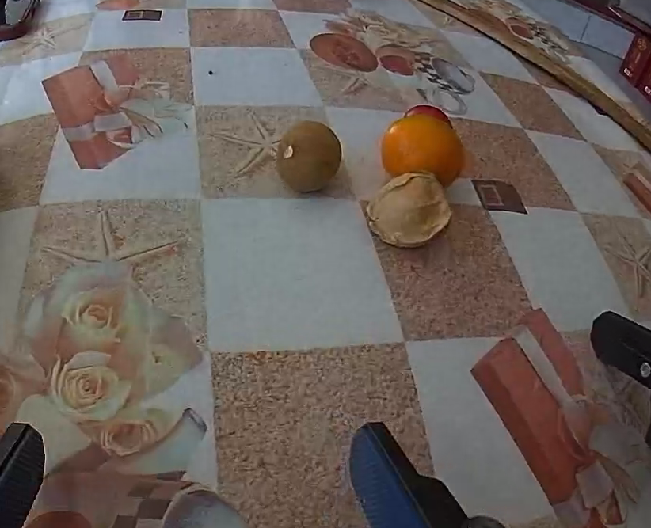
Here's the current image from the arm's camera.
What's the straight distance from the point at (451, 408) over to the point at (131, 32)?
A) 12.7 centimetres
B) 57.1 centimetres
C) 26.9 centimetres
C
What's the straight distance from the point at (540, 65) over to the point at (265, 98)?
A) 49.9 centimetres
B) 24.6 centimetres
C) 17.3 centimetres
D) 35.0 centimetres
B
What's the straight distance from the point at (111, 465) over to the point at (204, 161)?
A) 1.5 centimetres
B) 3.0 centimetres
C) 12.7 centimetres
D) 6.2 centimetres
C
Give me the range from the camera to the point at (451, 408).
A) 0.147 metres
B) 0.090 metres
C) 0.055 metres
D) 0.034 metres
A
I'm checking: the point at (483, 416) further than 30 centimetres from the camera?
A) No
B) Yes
A
